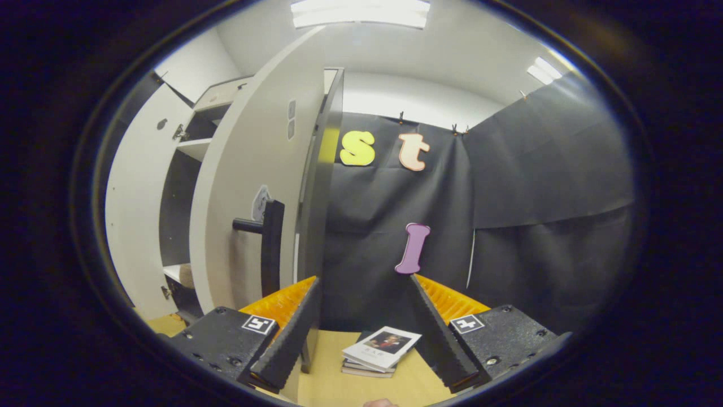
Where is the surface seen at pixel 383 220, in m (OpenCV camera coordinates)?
(0.104, 0.067, 0.873)

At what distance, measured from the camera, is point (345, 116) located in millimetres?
952

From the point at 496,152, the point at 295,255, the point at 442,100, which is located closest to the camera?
the point at 295,255

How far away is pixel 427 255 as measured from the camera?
851 millimetres

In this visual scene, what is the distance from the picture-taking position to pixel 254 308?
8.1cm

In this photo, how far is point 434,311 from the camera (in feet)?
0.28

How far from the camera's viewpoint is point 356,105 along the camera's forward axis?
104.1 cm

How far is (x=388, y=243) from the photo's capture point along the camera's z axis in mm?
854

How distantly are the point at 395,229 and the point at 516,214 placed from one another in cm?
60.1

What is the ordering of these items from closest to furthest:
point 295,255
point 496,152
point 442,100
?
point 295,255 → point 496,152 → point 442,100

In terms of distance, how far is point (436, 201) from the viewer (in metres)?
0.89

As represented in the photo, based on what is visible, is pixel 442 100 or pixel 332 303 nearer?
pixel 332 303

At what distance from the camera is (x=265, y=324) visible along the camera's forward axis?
62 mm

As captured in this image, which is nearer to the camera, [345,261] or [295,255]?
[295,255]

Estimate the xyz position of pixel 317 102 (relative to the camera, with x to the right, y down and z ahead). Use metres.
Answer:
(-0.094, -0.253, 0.312)

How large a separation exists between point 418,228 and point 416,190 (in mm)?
217

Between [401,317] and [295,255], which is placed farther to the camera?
[401,317]

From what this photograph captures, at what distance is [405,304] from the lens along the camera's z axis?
0.81 metres

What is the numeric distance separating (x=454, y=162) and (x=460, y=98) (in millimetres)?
1061

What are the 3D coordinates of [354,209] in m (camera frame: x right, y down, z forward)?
(-0.038, 0.008, 0.862)

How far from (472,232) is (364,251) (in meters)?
0.59

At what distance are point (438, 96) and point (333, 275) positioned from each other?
5.844 feet

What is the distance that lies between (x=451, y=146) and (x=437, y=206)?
43.5 cm
